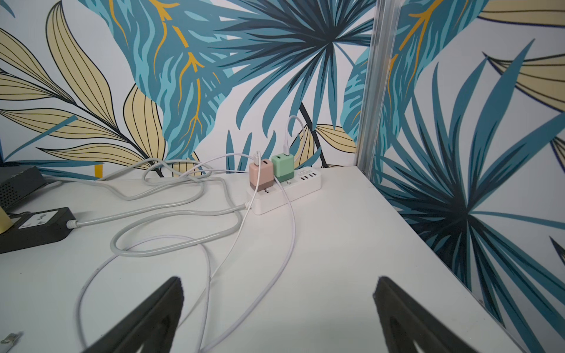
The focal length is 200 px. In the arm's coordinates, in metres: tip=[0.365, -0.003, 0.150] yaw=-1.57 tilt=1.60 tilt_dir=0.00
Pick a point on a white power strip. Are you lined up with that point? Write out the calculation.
White power strip: at (300, 190)
Where the gripper would land, going straight down: below the image
Gap right in the image: about 0.037 m
Gap up in the image: about 0.282 m
Image right, in the arm's axes = (cos(yaw), sin(yaw)) = (cos(-1.57), sin(-1.57)) = (0.001, -1.000)
Image up, in the arm's axes = (-sin(yaw), cos(yaw)) = (1.000, 0.001)
Move = gap right * image right + gap up * image up = 0.037 * (0.001, -1.000) + 0.282 * (1.000, 0.001) = (0.282, -0.037) m
Target = tip + move = (0.365, -0.003) + (0.282, -0.037) = (0.647, -0.040) m
Distance to move = sqrt(0.282^2 + (-0.037)^2) = 0.284 m
Lined up (within 0.02 m)? 0.284 >= 0.02, so no
